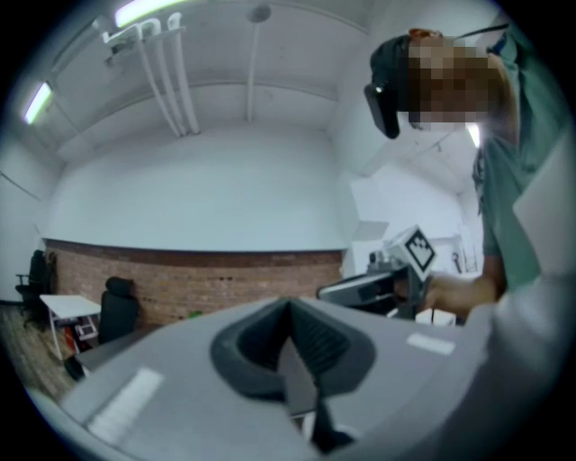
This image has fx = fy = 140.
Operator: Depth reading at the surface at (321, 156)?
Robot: ~1495 mm
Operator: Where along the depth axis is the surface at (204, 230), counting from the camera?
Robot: ~970 mm
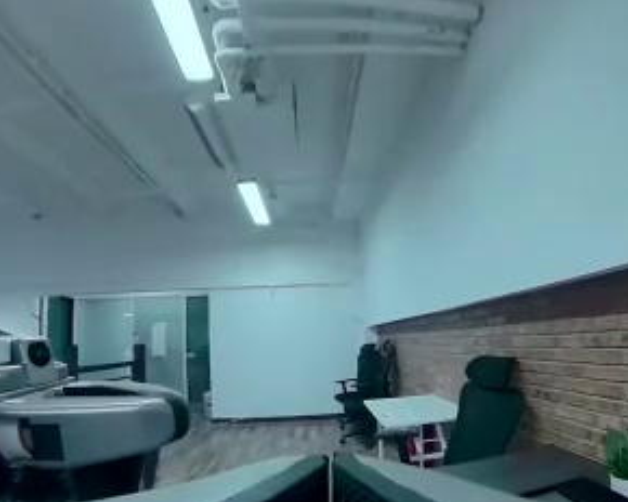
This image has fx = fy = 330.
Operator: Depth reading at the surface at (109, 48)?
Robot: ~2002 mm
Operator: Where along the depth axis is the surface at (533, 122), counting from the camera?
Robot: ~1075 mm
